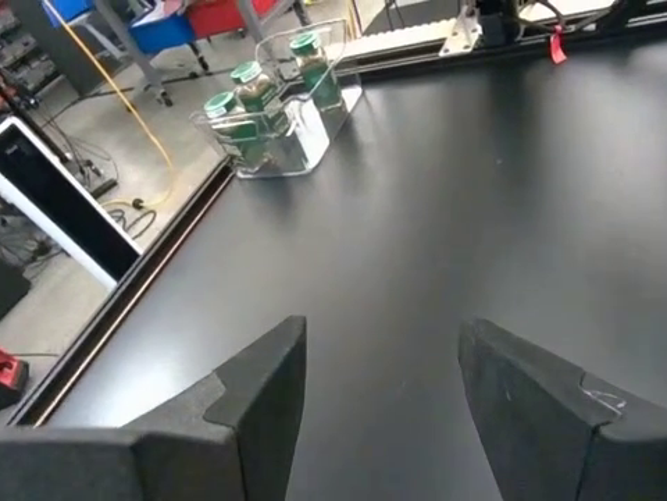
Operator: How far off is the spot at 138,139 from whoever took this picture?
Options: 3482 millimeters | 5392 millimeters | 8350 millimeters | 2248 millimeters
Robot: 3482 millimeters
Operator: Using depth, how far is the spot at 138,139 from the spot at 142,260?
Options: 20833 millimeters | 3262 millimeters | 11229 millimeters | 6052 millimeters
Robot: 3262 millimeters
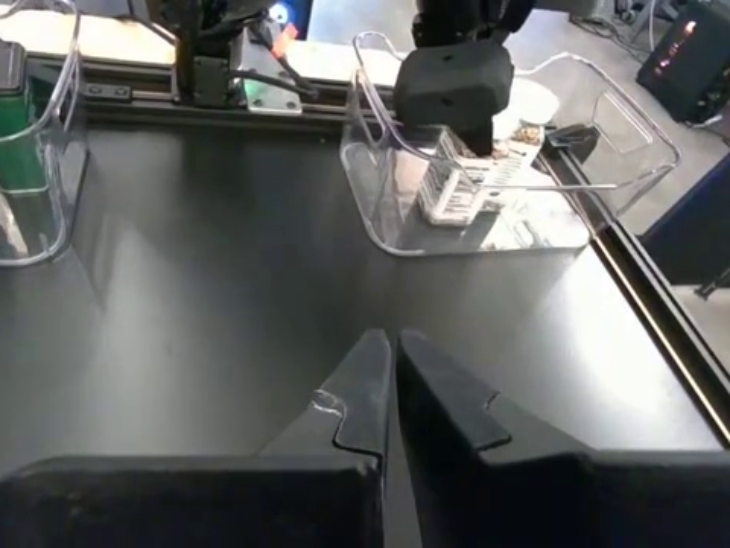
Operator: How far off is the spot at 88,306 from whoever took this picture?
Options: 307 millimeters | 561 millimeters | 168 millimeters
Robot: 307 millimeters
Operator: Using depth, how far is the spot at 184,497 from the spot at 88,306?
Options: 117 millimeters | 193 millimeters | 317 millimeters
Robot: 317 millimeters
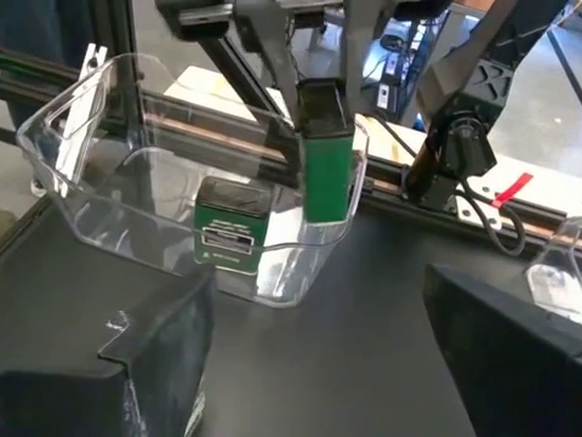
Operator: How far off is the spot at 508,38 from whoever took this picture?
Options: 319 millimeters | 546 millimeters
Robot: 319 millimeters
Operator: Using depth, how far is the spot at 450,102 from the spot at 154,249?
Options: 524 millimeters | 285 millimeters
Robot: 285 millimeters
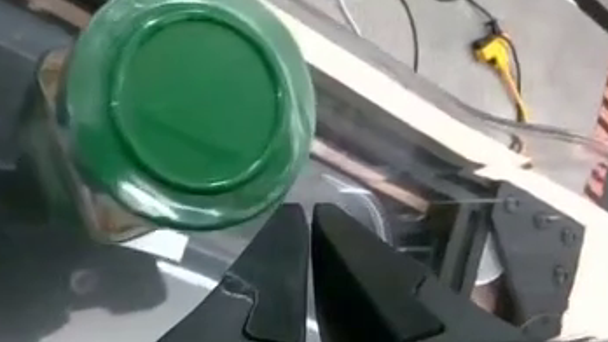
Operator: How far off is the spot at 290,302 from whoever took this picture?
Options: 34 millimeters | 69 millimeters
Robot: 69 millimeters
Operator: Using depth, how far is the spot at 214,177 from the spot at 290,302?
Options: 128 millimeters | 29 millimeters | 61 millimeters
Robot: 29 millimeters
